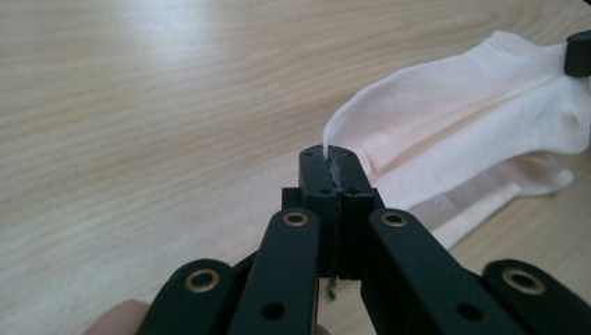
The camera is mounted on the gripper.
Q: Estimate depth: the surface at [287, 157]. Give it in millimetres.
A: 164 millimetres
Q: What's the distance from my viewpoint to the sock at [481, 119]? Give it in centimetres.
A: 15.4 centimetres
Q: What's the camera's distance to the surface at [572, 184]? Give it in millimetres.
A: 208 millimetres
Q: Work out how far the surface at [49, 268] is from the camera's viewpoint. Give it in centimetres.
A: 11.3 centimetres
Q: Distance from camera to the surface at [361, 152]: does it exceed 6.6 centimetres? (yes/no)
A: Yes
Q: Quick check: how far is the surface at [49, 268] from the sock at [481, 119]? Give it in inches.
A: 8.0 inches
